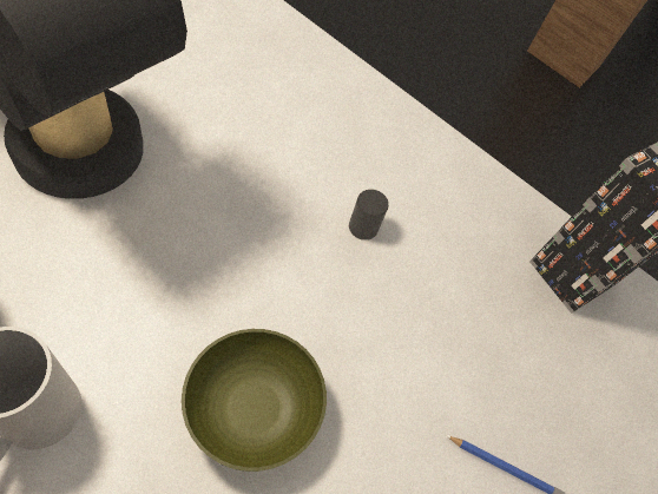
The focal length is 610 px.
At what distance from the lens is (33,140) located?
0.623 meters

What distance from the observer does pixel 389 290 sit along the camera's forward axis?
640 millimetres

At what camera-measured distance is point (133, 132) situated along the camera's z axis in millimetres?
646

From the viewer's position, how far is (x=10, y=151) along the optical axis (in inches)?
24.20

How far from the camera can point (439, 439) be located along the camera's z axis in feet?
1.870

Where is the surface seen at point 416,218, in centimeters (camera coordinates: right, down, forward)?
(10.0, -3.2, 69.0)

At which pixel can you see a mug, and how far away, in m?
(4, 386), 0.520 m

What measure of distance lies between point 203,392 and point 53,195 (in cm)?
26.2

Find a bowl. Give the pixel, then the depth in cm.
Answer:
(254, 400), 55.8 cm

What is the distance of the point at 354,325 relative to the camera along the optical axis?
61.4 centimetres

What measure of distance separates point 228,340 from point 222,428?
0.079m

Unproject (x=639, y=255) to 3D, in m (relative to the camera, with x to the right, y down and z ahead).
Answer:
(0.283, 0.008, 0.547)

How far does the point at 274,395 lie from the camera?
56.3 centimetres

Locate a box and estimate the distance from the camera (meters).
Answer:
[631,218], 0.539 meters

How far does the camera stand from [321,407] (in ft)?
1.736

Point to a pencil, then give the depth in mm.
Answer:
(508,468), 558 mm
